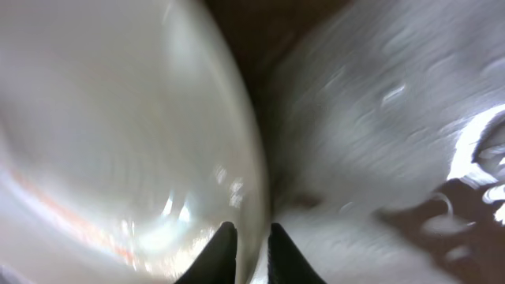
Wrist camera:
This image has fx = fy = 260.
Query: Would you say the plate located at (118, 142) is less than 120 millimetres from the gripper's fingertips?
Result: yes
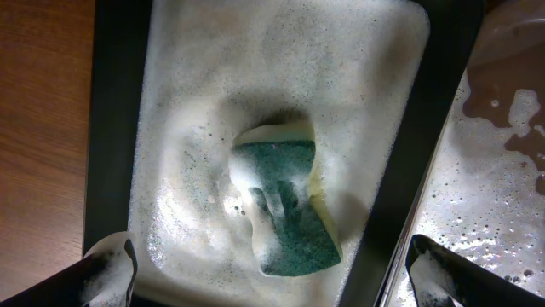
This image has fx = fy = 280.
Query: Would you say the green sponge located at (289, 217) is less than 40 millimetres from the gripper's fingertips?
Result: no
